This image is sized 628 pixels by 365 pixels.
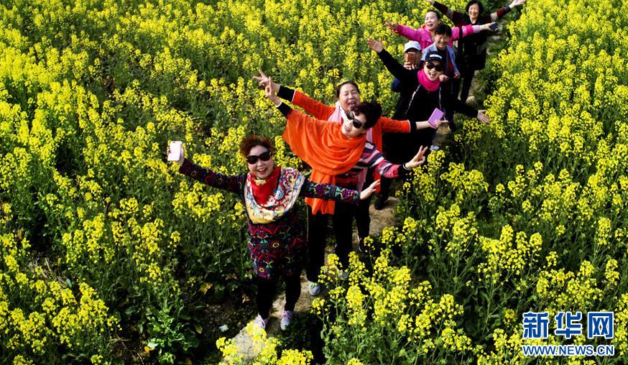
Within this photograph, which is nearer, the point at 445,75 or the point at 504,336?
the point at 504,336

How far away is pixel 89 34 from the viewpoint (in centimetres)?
1327

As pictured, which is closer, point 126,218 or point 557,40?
point 126,218

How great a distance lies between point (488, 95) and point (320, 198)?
23.2 ft

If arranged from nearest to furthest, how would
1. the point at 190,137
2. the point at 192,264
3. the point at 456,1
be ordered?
1. the point at 192,264
2. the point at 190,137
3. the point at 456,1

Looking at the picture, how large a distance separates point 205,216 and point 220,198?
42 centimetres

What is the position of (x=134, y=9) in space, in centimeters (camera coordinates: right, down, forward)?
(-513, -492, 1501)

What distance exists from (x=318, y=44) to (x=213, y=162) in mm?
6010

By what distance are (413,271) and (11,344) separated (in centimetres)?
459

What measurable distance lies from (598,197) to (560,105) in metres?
2.85

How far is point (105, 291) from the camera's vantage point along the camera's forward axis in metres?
6.39

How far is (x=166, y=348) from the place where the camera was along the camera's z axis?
606 cm

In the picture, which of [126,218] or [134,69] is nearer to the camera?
[126,218]

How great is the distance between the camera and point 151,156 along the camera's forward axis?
820 cm

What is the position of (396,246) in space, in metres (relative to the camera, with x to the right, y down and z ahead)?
(1.19, 0.92, 7.66)

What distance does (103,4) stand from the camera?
49.4ft

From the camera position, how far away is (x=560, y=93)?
9.93 metres

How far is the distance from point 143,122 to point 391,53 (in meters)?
6.18

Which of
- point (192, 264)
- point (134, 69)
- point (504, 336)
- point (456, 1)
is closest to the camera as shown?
point (504, 336)

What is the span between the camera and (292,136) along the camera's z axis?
5.93m

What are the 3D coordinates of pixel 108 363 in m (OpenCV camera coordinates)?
(-2.12, 1.87, 5.43)

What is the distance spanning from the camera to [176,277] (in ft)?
23.5

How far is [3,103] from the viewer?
9104mm
